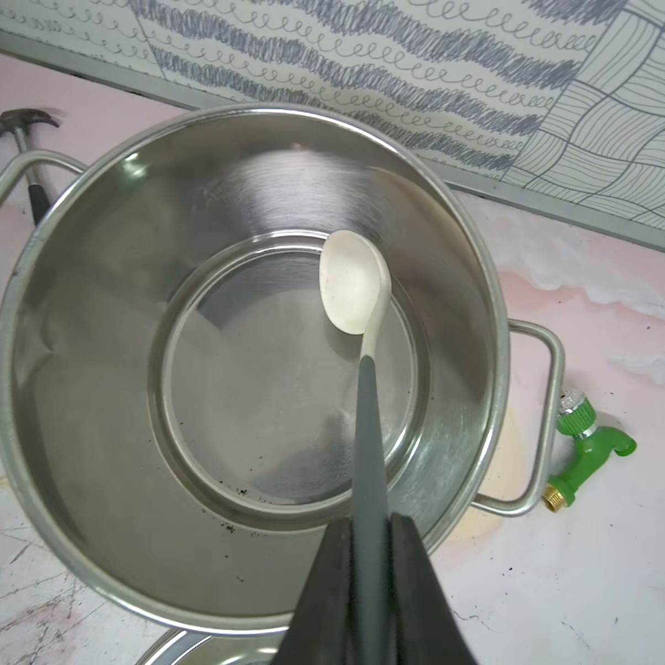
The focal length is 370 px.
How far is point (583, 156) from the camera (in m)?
0.388
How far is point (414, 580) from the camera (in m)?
0.071
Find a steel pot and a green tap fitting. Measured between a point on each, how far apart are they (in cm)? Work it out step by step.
Steel pot: pixel (173, 366), depth: about 34.5 cm
Green tap fitting: pixel (576, 423), depth: about 34.2 cm
Difference across the image: about 37.5 cm
Depth difference = 34.5 - 34.2 = 0.3 cm
Distance = sqrt(difference across the image^2 + depth difference^2) = sqrt(37.5^2 + 0.3^2) = 37.5 cm
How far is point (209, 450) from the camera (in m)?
0.333
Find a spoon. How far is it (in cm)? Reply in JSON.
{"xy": [354, 273], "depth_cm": 29.3}
